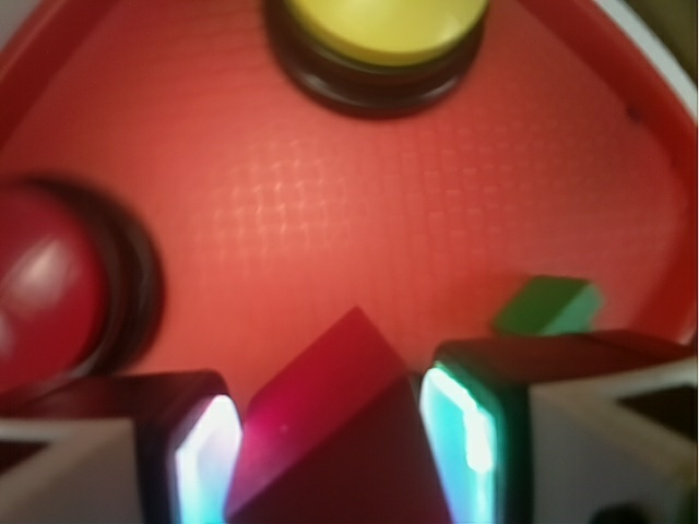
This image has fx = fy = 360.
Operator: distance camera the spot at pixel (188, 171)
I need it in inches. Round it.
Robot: Seen from the camera, the spot at pixel (188, 171) lies at a depth of 6 inches.
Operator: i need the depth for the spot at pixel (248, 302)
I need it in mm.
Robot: From where the picture was taken, the spot at pixel (248, 302) is about 145 millimetres away.
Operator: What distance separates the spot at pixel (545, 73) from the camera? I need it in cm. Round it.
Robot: In camera coordinates, the spot at pixel (545, 73) has a depth of 15 centimetres.
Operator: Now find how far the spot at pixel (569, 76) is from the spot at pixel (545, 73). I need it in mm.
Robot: Straight-line distance, the spot at pixel (545, 73) to the spot at pixel (569, 76): 13 millimetres.
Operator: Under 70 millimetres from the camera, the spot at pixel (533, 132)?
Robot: nope
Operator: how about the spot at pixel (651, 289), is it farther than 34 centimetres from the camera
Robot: nope
